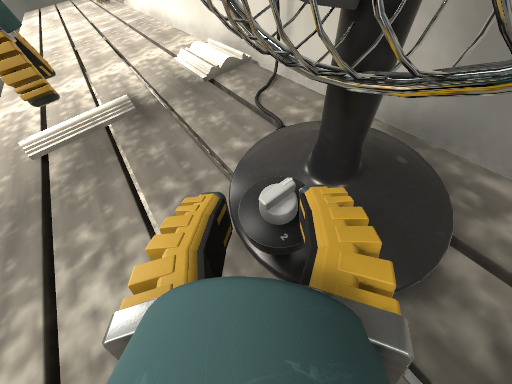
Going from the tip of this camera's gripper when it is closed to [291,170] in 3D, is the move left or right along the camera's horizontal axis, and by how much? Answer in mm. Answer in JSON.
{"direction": "right", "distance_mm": 30}

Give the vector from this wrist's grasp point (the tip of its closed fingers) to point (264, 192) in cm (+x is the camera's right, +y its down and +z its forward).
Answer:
(0.3, -1.6, 3.8)

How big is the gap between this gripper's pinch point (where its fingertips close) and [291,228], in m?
0.04

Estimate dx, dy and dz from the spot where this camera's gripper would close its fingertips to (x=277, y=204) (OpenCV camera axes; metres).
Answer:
(0.012, -0.007, 0.030)

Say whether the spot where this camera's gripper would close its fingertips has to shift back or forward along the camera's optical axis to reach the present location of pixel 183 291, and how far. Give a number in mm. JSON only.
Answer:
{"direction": "back", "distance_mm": 72}

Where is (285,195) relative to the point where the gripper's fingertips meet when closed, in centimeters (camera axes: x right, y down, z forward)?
(1.8, -1.4, 2.9)

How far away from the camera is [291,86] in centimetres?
34.0

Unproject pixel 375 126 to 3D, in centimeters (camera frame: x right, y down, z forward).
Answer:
(15.9, -8.7, 25.5)

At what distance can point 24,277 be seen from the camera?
7.78 inches

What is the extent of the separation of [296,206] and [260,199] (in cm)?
3.0

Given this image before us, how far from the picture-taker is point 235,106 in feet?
1.07

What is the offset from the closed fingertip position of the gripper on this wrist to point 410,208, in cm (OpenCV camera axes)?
(12.4, -0.3, 4.3)

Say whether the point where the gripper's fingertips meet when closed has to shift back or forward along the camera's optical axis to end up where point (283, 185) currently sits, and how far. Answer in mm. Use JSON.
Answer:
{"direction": "forward", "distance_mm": 25}

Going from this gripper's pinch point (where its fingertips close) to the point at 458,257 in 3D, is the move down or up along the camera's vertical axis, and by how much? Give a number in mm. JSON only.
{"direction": "down", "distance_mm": 37}

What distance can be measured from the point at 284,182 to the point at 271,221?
0.03 m

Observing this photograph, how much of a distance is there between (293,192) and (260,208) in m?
0.03

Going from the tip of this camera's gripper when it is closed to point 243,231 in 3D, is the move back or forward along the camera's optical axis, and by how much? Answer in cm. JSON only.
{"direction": "forward", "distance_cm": 4.9}

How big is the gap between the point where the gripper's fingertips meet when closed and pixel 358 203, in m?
0.09

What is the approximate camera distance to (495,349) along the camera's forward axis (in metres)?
0.12

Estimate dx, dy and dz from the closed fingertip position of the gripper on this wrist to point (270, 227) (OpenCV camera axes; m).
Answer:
(0.007, 0.012, 0.037)
